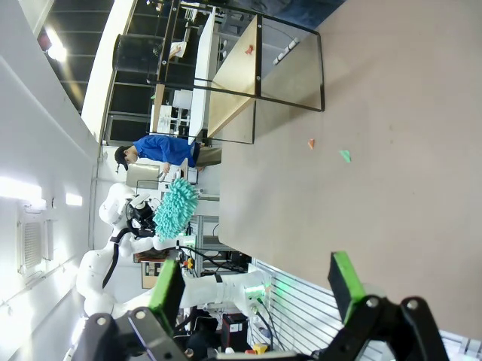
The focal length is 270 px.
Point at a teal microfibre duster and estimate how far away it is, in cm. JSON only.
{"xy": [176, 210], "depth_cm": 74.4}
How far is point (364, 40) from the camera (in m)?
0.410
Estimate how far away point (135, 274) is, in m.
4.638
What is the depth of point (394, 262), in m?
0.345
